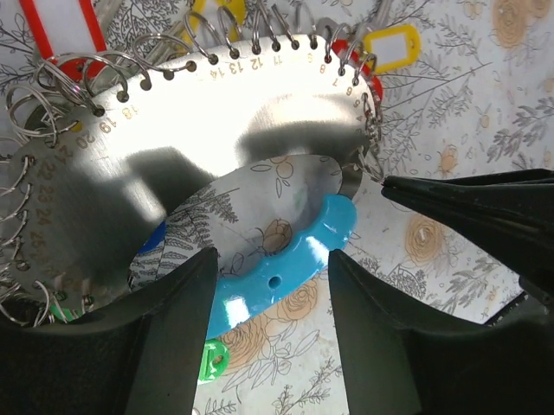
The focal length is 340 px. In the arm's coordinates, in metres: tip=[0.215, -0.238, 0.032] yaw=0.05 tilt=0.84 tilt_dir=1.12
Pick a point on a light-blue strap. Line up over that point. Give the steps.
Light-blue strap: at (243, 297)
Spot straight below the gripper: (248, 241)
Gap right in the image ≈ -0.008 m
Gap up in the image ≈ -0.024 m
Image right, in the arm's axes = (cos(yaw), sin(yaw)) = (cos(0.05), sin(0.05)) = (0.999, 0.050)
Image up, in the arm's axes = (-sin(yaw), cos(yaw)) = (-0.050, 0.999)
Move = gap right · image right + gap up · image up = -0.008 · (0.999, 0.050) + (-0.024) · (-0.050, 0.999) = (-0.007, -0.024) m
Target = tip + move = (0.215, -0.238) + (-0.007, -0.024) = (0.208, -0.262) m
Length of the move = √((-0.007)² + (-0.024)²) = 0.025 m
Lined up before moving (within 0.02 m)? 0.025 ≥ 0.02, so no
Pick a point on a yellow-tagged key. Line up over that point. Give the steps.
Yellow-tagged key: at (395, 45)
Spot straight below the gripper: (248, 241)
Gap right in the image ≈ 0.092 m
Gap up in the image ≈ 0.108 m
Image right, in the arm's axes = (cos(yaw), sin(yaw)) = (cos(0.05), sin(0.05)) = (0.999, 0.050)
Image up, in the arm's axes = (-sin(yaw), cos(yaw)) = (-0.050, 0.999)
Move = gap right · image right + gap up · image up = 0.092 · (0.999, 0.050) + 0.108 · (-0.050, 0.999) = (0.087, 0.112) m
Target = tip + move = (0.215, -0.238) + (0.087, 0.112) = (0.302, -0.126) m
Length of the move = √(0.087² + 0.112²) = 0.142 m
Lined up before moving (within 0.02 m)? 0.142 ≥ 0.02, so no
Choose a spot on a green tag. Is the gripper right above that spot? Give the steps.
Green tag: at (214, 363)
Spot straight below the gripper: (248, 241)
Gap right in the image ≈ -0.021 m
Gap up in the image ≈ -0.058 m
Image right, in the arm's axes = (cos(yaw), sin(yaw)) = (cos(0.05), sin(0.05)) = (0.999, 0.050)
Image up, in the arm's axes = (-sin(yaw), cos(yaw)) = (-0.050, 0.999)
Move = gap right · image right + gap up · image up = -0.021 · (0.999, 0.050) + (-0.058) · (-0.050, 0.999) = (-0.018, -0.059) m
Target = tip + move = (0.215, -0.238) + (-0.018, -0.059) = (0.197, -0.297) m
Length of the move = √((-0.018)² + (-0.059)²) = 0.062 m
Lined up (within 0.02 m)? 0.062 ≥ 0.02, so no
